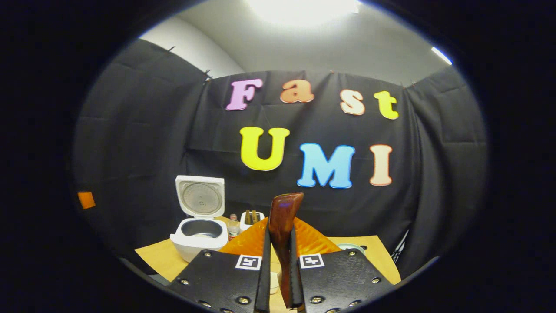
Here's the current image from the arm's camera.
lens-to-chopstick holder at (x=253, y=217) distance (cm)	63.9
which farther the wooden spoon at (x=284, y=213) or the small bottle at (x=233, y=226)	small bottle
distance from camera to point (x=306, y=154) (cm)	86.0
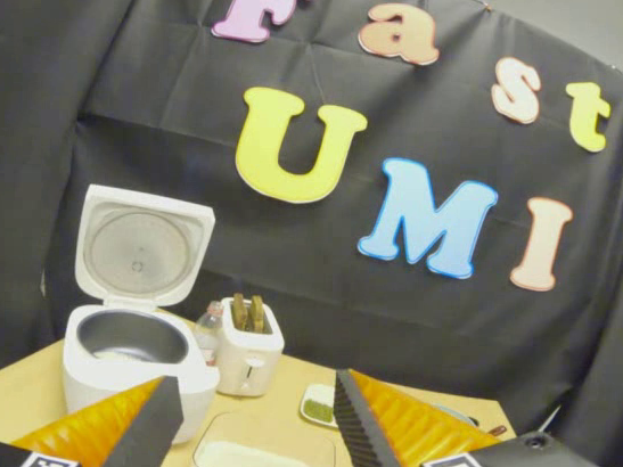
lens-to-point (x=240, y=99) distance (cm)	97.9
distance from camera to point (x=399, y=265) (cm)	100.3
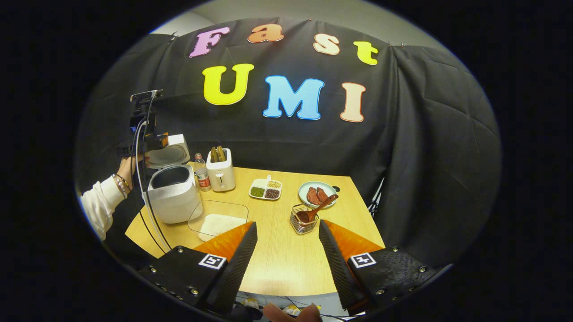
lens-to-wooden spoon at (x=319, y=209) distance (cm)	45.1
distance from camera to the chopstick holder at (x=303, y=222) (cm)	46.4
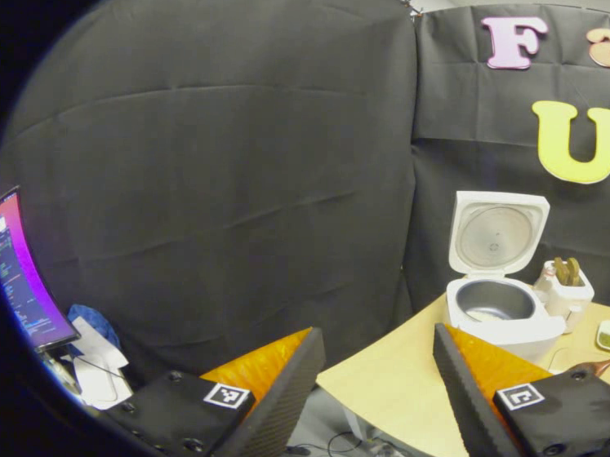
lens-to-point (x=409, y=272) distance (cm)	120.3
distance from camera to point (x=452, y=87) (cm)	82.1
